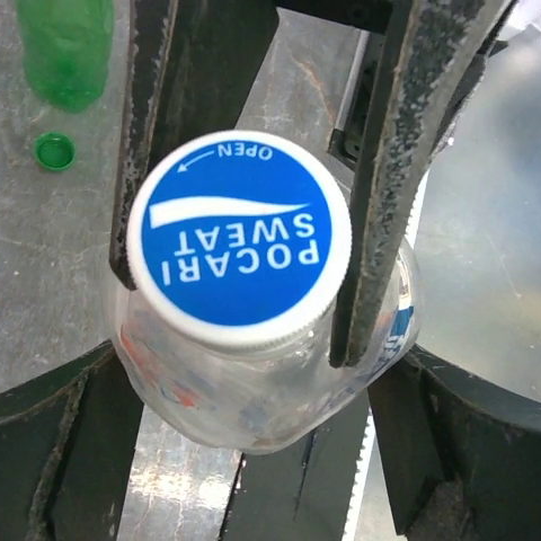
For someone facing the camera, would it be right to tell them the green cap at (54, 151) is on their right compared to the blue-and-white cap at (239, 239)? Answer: yes
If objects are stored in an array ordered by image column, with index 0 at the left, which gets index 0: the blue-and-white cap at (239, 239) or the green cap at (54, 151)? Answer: the green cap
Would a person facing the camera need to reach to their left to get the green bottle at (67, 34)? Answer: no
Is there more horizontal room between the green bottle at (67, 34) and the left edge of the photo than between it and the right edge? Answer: no
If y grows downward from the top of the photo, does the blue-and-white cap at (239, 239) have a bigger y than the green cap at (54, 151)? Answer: yes
